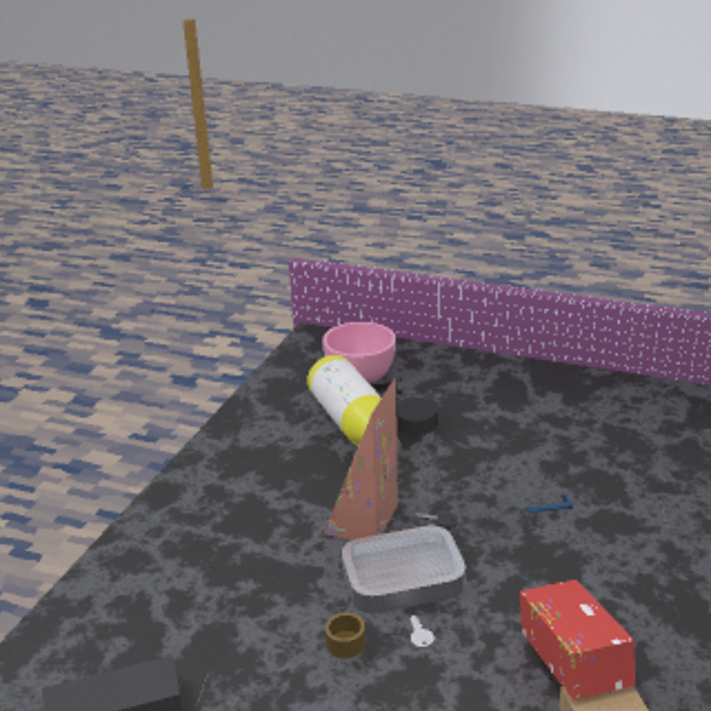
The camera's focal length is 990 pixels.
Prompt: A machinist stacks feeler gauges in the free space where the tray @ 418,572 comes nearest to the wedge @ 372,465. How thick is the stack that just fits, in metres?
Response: 0.012 m.

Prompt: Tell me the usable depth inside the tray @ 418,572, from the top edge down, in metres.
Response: 0.016 m.

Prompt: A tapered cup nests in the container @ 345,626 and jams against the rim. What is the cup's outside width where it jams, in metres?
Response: 0.032 m.

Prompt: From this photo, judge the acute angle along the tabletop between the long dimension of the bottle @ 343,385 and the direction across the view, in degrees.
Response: 66°.

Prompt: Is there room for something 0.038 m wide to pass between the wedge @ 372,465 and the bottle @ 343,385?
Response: Yes.

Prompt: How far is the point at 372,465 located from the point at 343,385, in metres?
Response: 0.250 m.

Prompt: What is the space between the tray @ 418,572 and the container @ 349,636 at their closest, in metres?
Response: 0.026 m.

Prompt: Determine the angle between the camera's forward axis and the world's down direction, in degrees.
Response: 61°.

